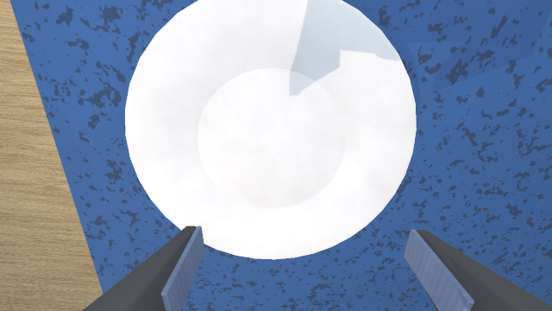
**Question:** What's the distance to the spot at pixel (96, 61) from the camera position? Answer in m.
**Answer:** approximately 0.160 m

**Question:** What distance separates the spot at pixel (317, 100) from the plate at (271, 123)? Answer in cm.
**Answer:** approximately 4.1 cm

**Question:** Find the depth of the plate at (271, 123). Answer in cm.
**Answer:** approximately 17.6 cm

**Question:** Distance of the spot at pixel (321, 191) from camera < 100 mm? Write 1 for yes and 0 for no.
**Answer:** 0

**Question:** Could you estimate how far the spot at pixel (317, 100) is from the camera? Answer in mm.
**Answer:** approximately 169 mm

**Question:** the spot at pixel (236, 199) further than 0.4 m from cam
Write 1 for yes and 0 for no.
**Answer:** 0

